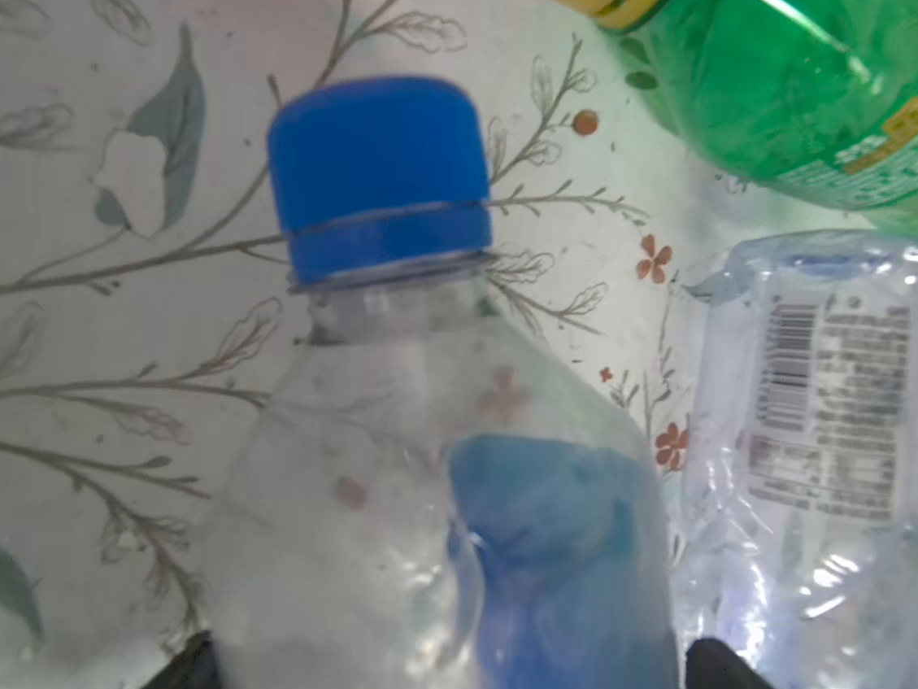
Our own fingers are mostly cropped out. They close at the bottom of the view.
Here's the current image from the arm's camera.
To line the hand up with the green bottle, how far left or right, and how far up or down? Roughly is fine. You'd go 7 centimetres to the right and 9 centimetres up.
Suppose you drive the end effector forward by 10 centimetres. Would you still come up short of the green bottle? Yes or no? No
